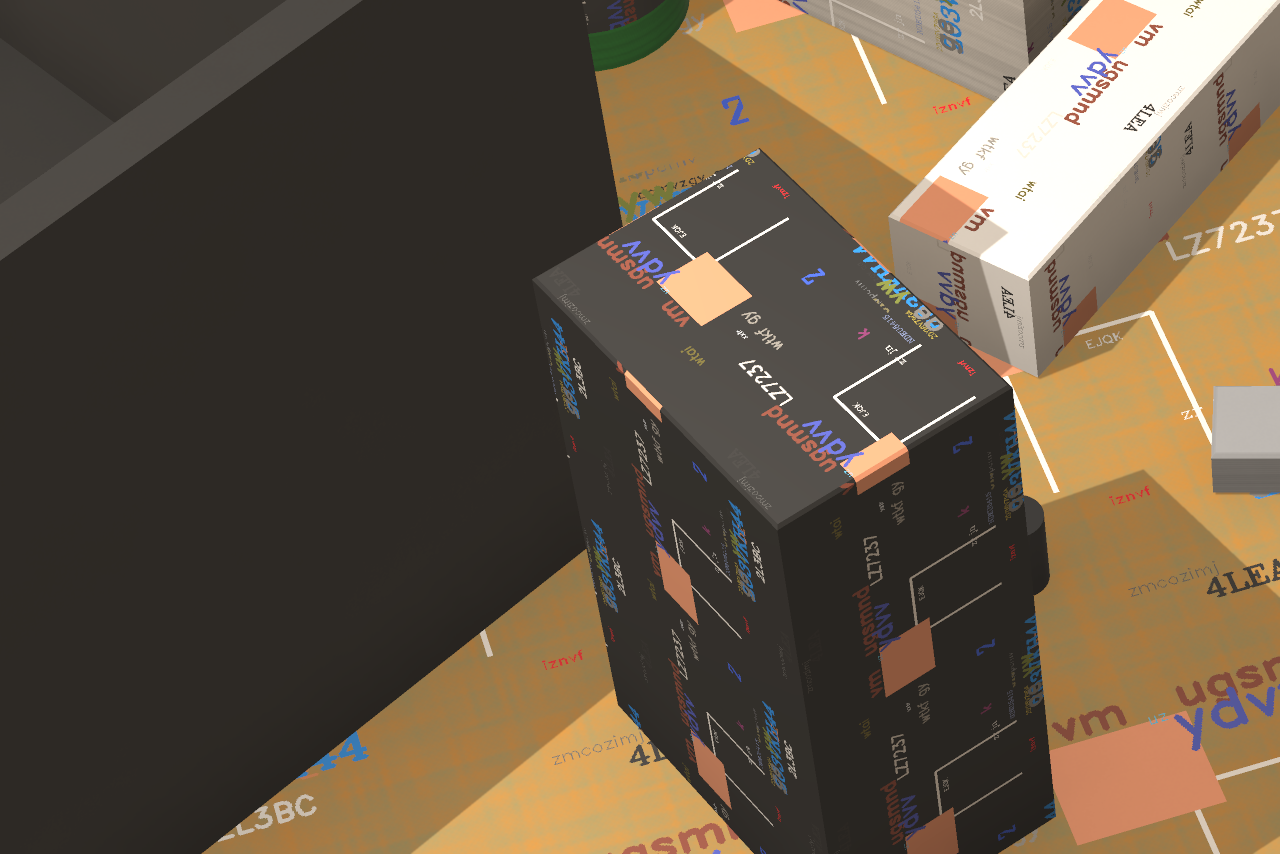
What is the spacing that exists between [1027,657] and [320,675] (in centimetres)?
18.5

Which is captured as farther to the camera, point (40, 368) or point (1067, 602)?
point (1067, 602)

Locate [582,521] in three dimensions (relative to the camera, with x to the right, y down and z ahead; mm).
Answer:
(-14, 23, 1228)

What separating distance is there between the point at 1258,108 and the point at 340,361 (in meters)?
0.306

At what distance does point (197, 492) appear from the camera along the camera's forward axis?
1193 millimetres

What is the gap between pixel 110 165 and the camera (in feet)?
3.671

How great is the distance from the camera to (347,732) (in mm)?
1286

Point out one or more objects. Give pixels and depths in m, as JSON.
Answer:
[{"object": "box", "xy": [801, 527], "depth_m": 1.111}]

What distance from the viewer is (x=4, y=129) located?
144.5 centimetres

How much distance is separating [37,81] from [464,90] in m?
0.301

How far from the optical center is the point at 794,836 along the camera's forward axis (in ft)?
3.971

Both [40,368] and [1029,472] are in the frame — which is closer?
[40,368]

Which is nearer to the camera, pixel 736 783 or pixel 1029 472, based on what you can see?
pixel 736 783

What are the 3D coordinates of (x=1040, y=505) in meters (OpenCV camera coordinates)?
(0.101, 0.020, 1.278)

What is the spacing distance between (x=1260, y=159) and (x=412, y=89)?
0.998 feet

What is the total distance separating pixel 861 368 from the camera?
1133 mm

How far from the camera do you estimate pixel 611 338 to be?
114.9 cm

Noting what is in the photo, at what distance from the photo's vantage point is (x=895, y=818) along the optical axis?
1202 mm
